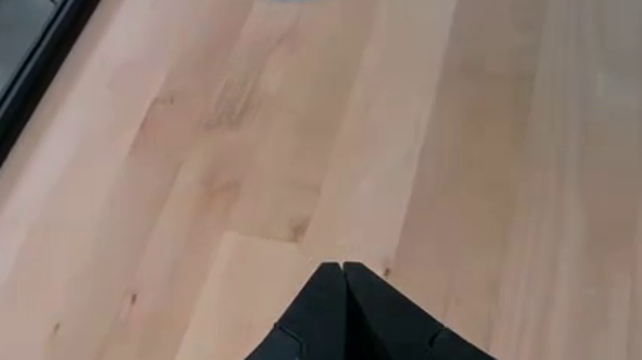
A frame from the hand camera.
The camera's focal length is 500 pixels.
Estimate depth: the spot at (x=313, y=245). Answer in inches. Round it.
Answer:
10
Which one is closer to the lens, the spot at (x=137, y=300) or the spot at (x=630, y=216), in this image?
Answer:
spot at (x=630, y=216)
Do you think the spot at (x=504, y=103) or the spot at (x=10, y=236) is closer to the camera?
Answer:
spot at (x=504, y=103)
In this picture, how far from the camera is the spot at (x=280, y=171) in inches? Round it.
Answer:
11
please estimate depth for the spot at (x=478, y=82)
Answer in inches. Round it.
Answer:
11
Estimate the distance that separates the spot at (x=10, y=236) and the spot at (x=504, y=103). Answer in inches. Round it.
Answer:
12
